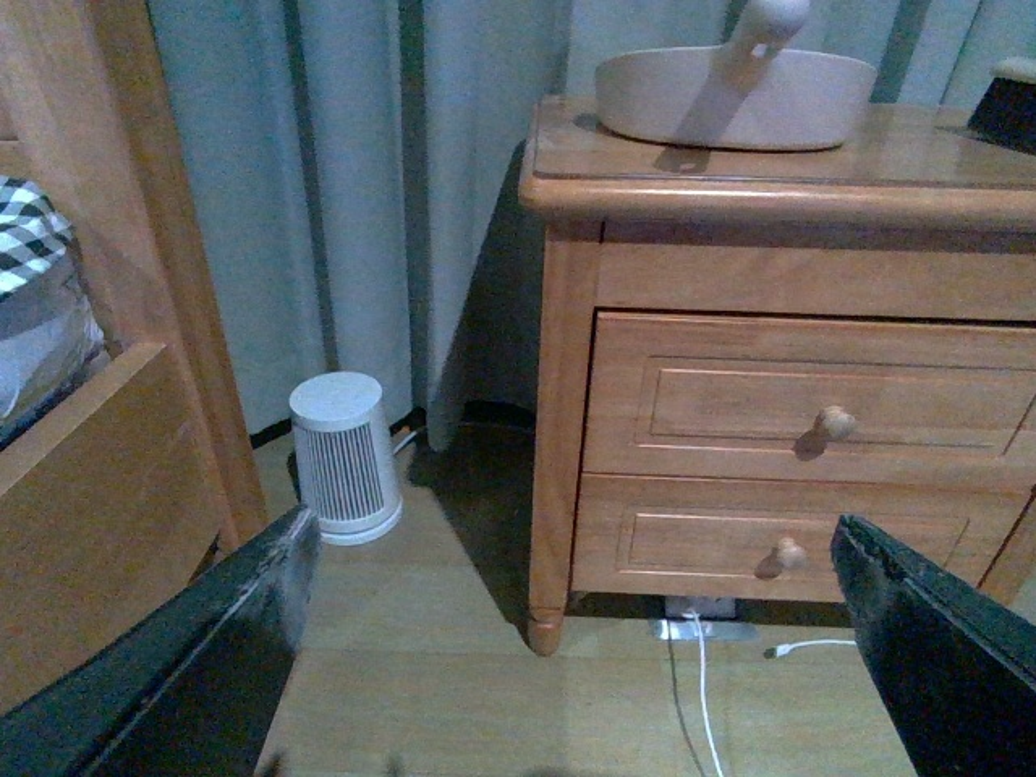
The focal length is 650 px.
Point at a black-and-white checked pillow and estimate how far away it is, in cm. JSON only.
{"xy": [33, 243], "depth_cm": 36.9}
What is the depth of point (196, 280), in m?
0.47
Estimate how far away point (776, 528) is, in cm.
56.4
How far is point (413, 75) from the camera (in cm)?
73.2
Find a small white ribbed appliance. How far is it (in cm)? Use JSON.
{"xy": [343, 458], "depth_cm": 78.7}
